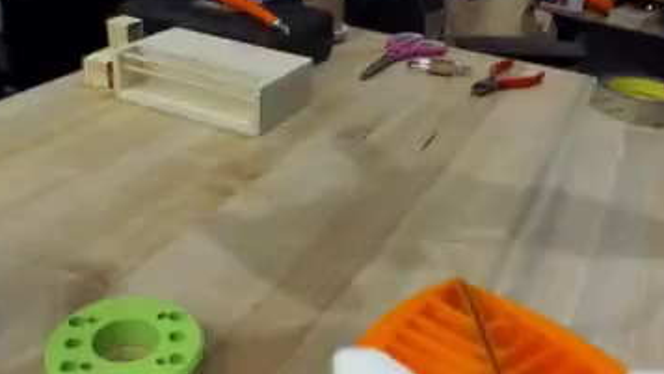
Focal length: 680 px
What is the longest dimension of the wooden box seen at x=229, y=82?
~0.215 m.
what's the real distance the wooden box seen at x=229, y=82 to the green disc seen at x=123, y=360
~0.364 m.
